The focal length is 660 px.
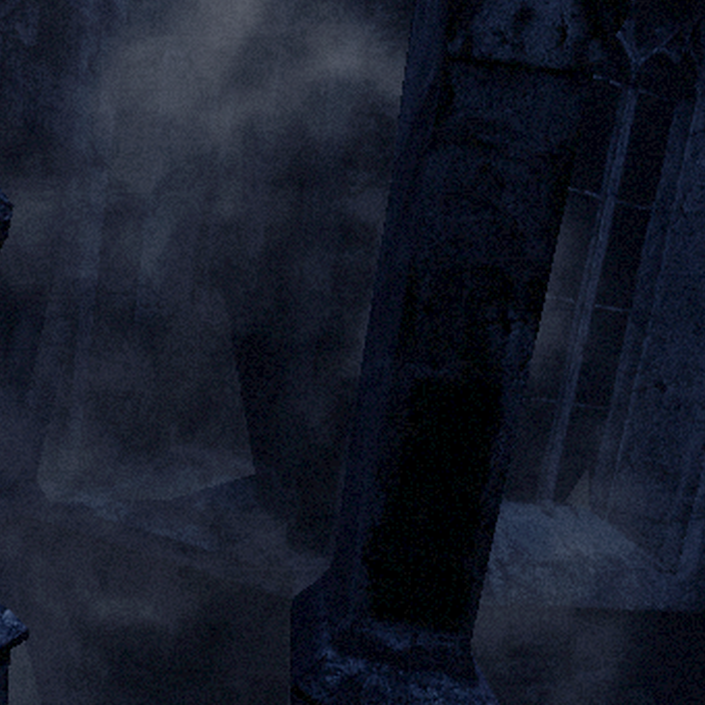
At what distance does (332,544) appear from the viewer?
352cm

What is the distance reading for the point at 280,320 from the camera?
14.7 ft

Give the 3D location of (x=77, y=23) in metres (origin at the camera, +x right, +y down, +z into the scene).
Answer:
(-1.73, -2.00, 4.29)

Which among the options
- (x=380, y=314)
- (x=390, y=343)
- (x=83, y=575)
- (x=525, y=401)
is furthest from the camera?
(x=525, y=401)

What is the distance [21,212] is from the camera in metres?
3.98

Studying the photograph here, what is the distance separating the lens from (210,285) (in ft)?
15.4

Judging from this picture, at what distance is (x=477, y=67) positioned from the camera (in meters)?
2.57

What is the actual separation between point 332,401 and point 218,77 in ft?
7.73

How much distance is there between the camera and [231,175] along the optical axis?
184 inches

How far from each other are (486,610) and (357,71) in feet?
10.4

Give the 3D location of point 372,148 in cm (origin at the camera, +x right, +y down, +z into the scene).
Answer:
(8, -113, 410)

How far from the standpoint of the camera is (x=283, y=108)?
458 centimetres

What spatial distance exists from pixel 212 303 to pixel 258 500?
1418 mm

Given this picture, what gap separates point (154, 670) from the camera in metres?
3.68

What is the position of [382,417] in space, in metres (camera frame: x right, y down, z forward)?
(0.10, 0.27, 2.60)

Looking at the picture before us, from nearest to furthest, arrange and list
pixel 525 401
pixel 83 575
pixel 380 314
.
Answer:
pixel 380 314 < pixel 83 575 < pixel 525 401

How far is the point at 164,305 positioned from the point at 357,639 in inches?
114

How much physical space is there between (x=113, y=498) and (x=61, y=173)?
2.15 m

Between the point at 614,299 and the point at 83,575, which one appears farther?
the point at 614,299

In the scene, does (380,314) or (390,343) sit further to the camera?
(380,314)

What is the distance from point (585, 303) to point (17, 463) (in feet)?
12.7

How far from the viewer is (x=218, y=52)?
15.5 feet
